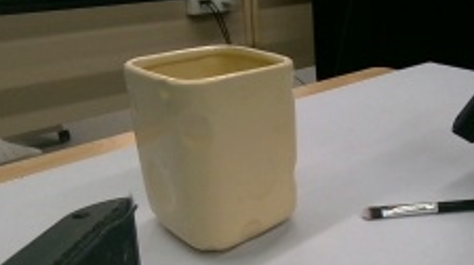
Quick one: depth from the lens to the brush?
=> 0.331 metres
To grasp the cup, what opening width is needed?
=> 0.098 metres
